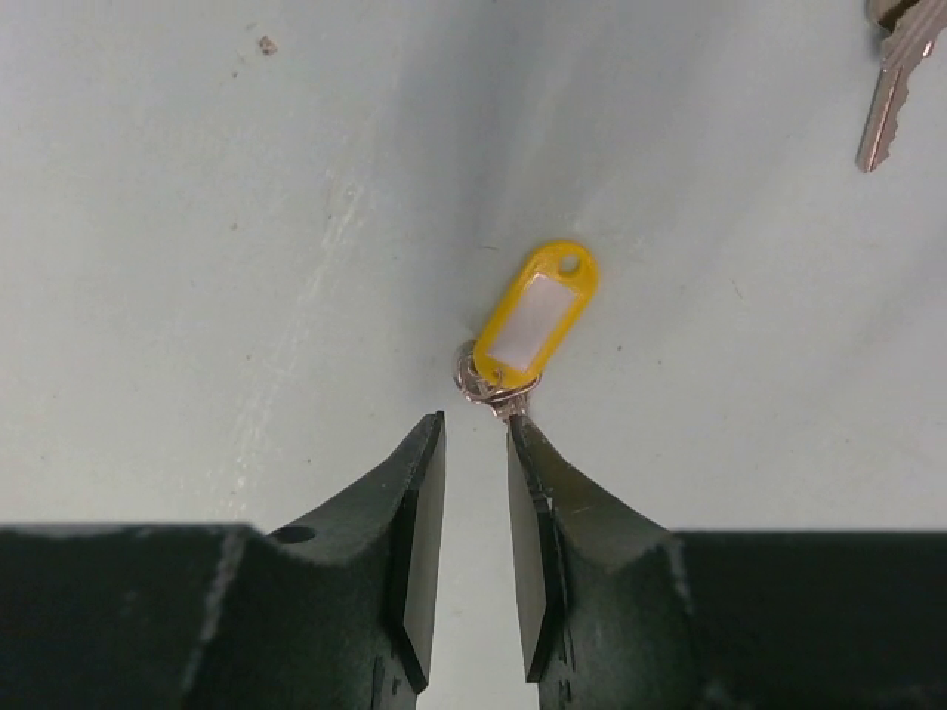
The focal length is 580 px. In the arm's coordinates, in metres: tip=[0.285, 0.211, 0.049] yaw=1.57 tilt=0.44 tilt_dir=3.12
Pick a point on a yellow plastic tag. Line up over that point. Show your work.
Yellow plastic tag: pixel (554, 287)
Going straight down, the gripper lands at: (475, 368)
Gap right in the image ≈ 0.023 m
Gap up in the image ≈ 0.025 m
Image right, in the arm's axes = (cos(yaw), sin(yaw)) = (cos(1.57), sin(1.57)) = (0.001, 1.000)
Image up, in the arm's axes = (-sin(yaw), cos(yaw)) = (-1.000, 0.001)
Move = gap right * image right + gap up * image up = 0.023 * (0.001, 1.000) + 0.025 * (-1.000, 0.001) = (-0.025, 0.023) m
New position = tip + move = (0.285, 0.211) + (-0.025, 0.023) = (0.260, 0.234) m
Length of the move = sqrt((-0.025)^2 + 0.023^2) = 0.034 m
Lined up before the move (within 0.02 m)? 0.034 >= 0.02, so no
